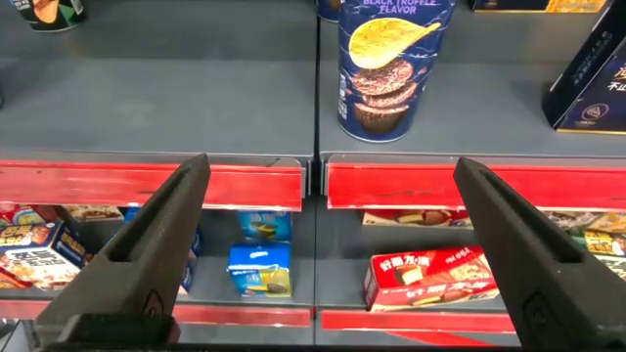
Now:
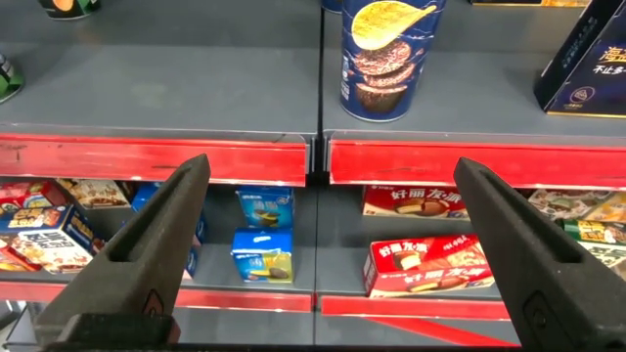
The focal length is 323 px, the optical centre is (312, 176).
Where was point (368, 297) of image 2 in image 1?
[369, 311]
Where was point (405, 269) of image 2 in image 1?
[407, 284]
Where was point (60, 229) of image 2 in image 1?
[49, 247]
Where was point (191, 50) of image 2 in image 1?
[180, 64]
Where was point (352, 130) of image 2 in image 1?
[351, 152]
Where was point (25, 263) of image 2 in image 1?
[15, 280]
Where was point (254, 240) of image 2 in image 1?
[251, 255]
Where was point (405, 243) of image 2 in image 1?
[406, 257]
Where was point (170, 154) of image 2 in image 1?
[158, 179]
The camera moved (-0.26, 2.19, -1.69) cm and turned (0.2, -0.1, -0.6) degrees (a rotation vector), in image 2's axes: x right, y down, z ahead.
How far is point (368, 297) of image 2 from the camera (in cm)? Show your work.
Match in image 1: (369, 311)
Lens distortion: small
Without the rotation = (369, 311) rotated by (-0.2, 0.1, 0.6) degrees = (368, 313)
Disparity in y = 313 - 297 = 16 px
Pixels from centre = 313 - 176 = 137 px
Depth = (focal length · move down - pixels from centre · move ahead) / disparity = (323 · 2.19 - 137 · (-1.69)) / 16 = (707.37 - (-231.53)) / 16 = 938.9 / 16 = 58.7 cm
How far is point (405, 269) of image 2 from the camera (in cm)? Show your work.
Match in image 1: (407, 284)
Lens distortion: small
Without the rotation = (407, 284) rotated by (-0.2, 0.1, 0.6) degrees = (407, 286)
Disparity in y = 286 - 269 = 17 px
Pixels from centre = 286 - 176 = 110 px
Depth = (focal length · move down - pixels from centre · move ahead) / disparity = (323 · 2.19 - 110 · (-1.69)) / 17 = (707.37 - (-185.9)) / 17 = 893.27 / 17 = 52.5 cm
